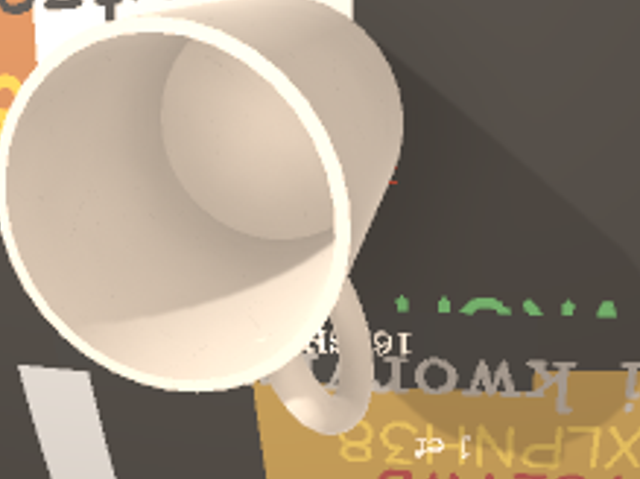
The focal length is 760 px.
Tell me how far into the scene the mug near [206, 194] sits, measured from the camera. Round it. Estimated at 25 cm.
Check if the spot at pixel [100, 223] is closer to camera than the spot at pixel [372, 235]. yes
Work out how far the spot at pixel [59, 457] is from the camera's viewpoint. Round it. Depth: 31 cm.
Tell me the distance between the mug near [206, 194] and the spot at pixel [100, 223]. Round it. Estimated: 5 cm.
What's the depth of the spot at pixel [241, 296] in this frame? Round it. About 21 cm from the camera.
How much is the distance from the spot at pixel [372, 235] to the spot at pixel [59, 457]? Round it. Around 18 cm.
